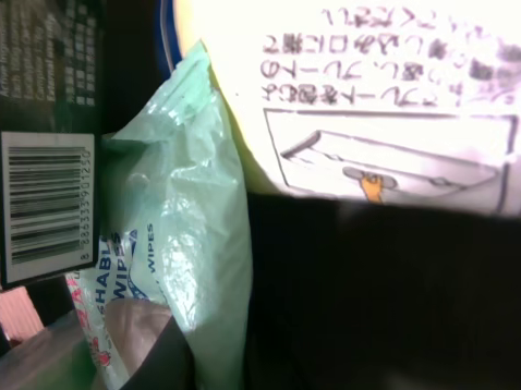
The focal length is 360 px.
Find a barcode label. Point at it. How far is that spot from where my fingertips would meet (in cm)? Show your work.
Where the fingertips would meet: pixel (211, 321), depth ~ 9.5 cm
Barcode label: pixel (48, 158), depth ~ 7.5 cm
Forward = object depth - fingertip depth = 7.5 - 9.5 = -2.0 cm
Right of the fingertips ~ -3.4 cm
Down from the fingertips ~ -4.2 cm
Total distance = sqrt(forward**2 + right**2 + down**2) = sqrt((-2.0)**2 + (-3.4)**2 + (-4.2)**2) = 5.8 cm
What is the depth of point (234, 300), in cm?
6.8
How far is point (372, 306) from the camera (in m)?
0.08
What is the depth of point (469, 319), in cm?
7.3
